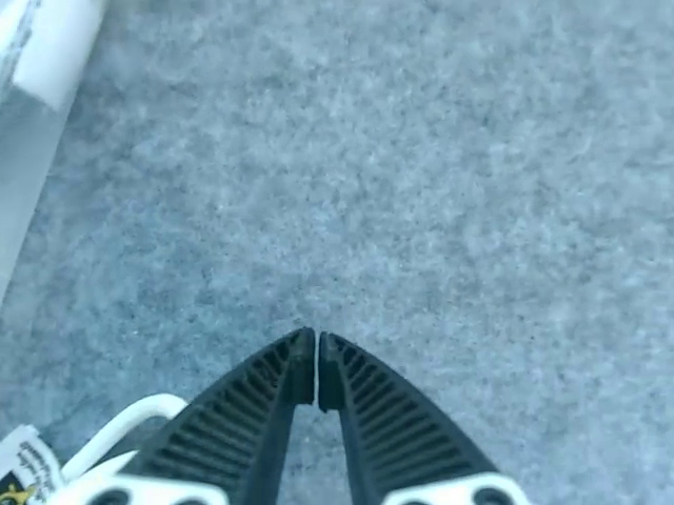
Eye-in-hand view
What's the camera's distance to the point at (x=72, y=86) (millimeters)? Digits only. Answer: 154
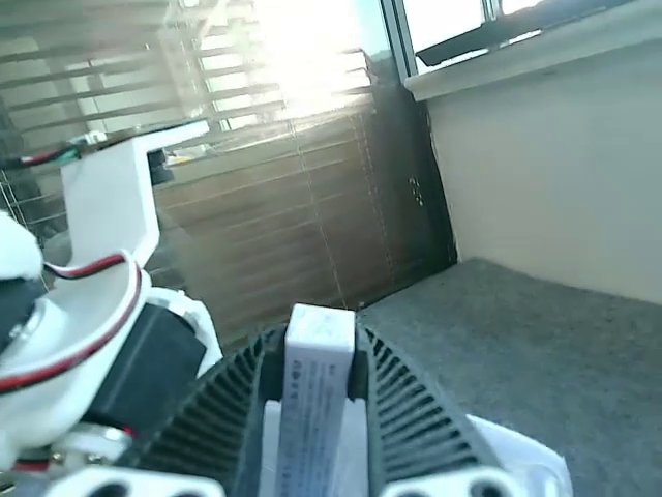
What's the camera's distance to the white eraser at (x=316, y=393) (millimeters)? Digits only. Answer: 117
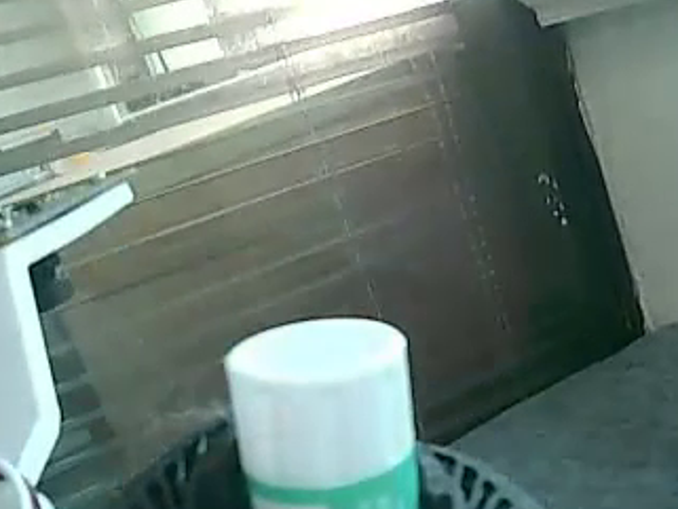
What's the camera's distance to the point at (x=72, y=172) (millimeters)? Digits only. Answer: 558
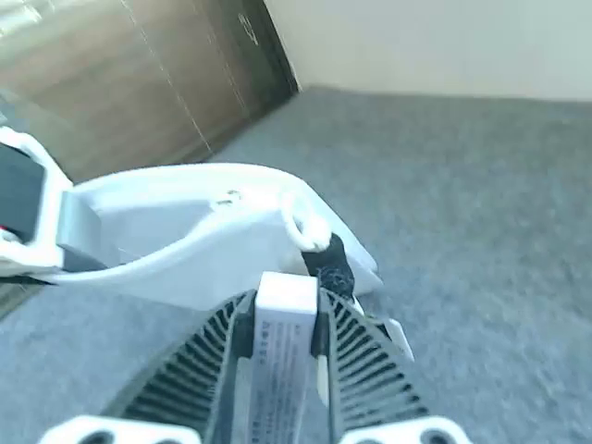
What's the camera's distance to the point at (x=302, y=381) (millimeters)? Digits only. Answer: 125
